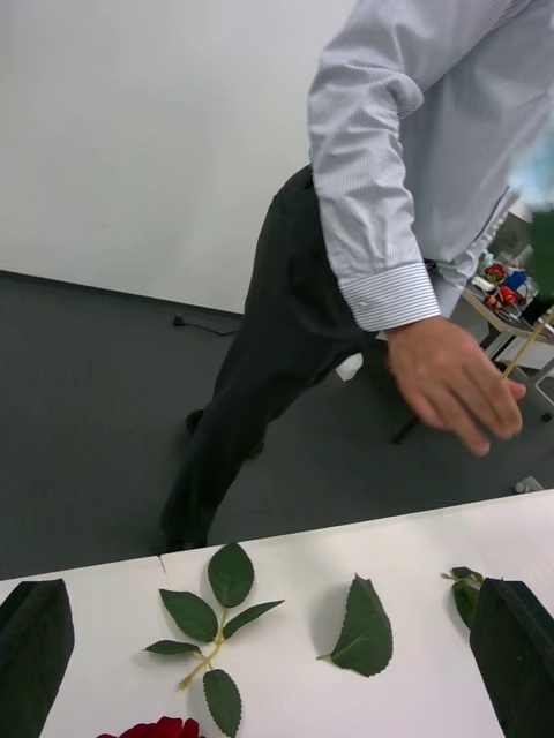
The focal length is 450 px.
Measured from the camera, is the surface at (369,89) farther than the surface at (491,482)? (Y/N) N
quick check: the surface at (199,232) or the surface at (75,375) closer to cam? the surface at (75,375)
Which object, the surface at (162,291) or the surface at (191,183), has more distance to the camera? the surface at (162,291)
